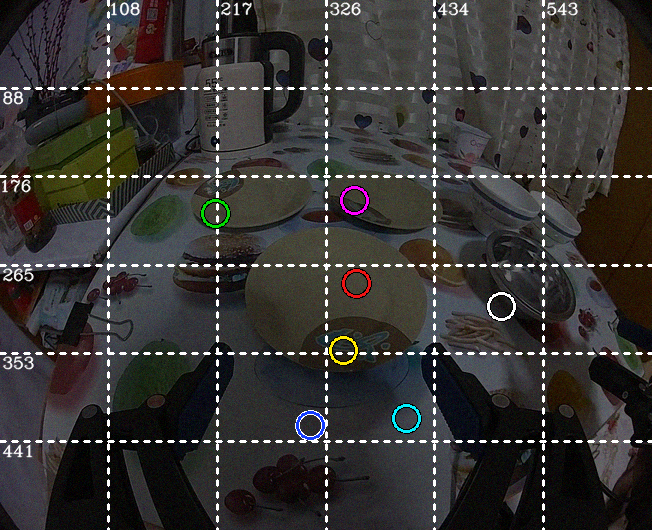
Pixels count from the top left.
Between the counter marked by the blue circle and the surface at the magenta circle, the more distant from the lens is the surface at the magenta circle.
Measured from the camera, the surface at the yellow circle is 176 mm away.
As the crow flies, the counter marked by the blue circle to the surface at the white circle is 215 mm.
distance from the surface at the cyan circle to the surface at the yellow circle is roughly 66 mm
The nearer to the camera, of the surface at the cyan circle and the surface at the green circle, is the surface at the cyan circle.
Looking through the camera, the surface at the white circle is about 224 mm away.
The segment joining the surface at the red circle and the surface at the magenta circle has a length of 131 mm.
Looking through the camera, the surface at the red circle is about 226 mm away.
